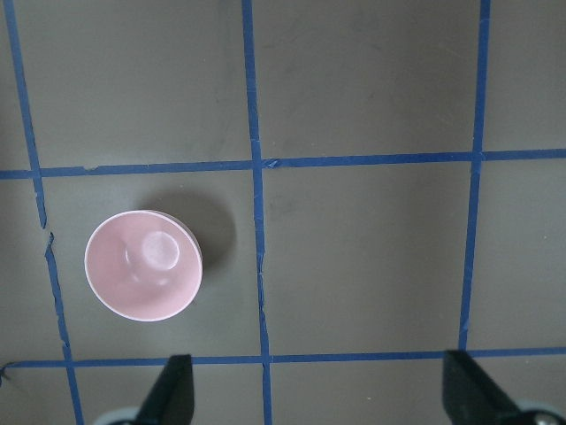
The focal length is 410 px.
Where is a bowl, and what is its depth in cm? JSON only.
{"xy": [142, 254], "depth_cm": 46.4}
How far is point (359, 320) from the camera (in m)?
0.481
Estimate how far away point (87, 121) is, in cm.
43.5
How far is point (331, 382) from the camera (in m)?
0.502
